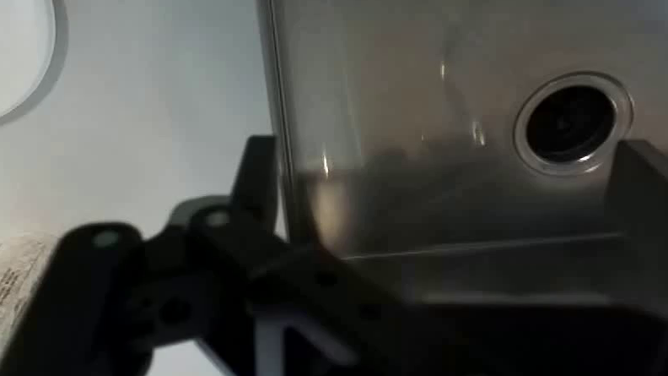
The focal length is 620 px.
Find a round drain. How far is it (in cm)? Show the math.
Position in the image: (573, 121)
Endpoints: (533, 168), (609, 77)
Size in pixels = √((609 - 533)² + (168 - 77)²) = 119 px
Actual size ≈ 11.5 cm
Distance from the camera = focal length · actual size / size in pixels = 620 · 11.5 / 119 = 59.9 cm
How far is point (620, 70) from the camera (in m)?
0.586
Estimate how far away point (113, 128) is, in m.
0.389
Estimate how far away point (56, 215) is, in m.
0.417
